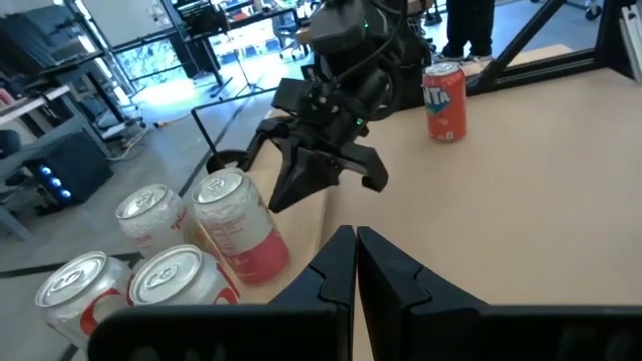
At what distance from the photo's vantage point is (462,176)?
48.7cm

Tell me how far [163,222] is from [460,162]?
430 millimetres

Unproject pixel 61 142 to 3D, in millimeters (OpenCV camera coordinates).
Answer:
(-1960, -306, 2397)

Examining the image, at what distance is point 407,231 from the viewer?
17.06 inches

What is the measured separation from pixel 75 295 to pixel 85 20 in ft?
12.807

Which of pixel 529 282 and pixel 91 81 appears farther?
pixel 91 81

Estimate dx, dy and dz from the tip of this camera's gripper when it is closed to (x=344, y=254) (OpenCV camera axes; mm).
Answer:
(-5, -1, -28)

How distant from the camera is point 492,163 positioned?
1.619 ft

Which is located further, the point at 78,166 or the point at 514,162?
the point at 78,166

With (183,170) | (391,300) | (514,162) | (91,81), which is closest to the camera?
(391,300)

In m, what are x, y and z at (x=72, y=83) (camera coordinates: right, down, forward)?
(-2.234, -0.889, 2.851)

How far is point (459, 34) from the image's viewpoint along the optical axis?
93.20 inches

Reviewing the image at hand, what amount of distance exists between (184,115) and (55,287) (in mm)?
3459

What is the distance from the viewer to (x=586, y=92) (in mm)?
577

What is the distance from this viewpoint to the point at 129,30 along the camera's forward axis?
3319 millimetres

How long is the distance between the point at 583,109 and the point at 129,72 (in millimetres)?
4179

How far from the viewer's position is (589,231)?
356 mm

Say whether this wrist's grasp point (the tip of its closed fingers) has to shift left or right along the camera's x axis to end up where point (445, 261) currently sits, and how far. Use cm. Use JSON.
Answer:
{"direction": "right", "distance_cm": 13.3}

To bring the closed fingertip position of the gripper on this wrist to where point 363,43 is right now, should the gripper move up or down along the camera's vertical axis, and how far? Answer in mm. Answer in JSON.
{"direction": "up", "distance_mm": 162}

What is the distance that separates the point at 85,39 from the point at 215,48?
119.6 centimetres

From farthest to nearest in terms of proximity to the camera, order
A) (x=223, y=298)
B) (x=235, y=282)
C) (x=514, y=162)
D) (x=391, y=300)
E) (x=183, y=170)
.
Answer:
(x=183, y=170), (x=514, y=162), (x=235, y=282), (x=223, y=298), (x=391, y=300)

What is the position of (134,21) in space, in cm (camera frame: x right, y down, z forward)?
(-193.2, -165.7, 327.9)

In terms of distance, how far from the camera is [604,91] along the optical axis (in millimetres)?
561

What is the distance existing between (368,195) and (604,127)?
14.55 inches

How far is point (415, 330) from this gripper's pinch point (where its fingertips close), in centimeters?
5.6

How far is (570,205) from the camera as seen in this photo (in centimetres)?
39.1
